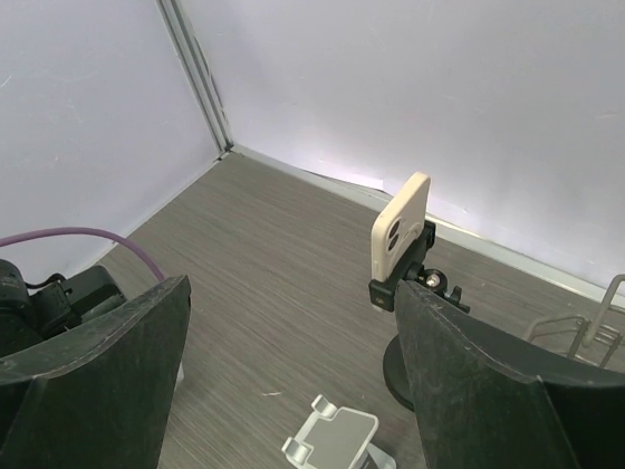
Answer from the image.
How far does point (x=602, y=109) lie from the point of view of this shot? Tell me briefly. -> Maybe 44.8 cm.
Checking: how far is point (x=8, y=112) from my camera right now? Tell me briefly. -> I'd say 63.0 cm.
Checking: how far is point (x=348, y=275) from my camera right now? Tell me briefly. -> Estimated at 63.7 cm.
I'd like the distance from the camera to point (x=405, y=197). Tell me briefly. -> 34.5 cm, roughly.
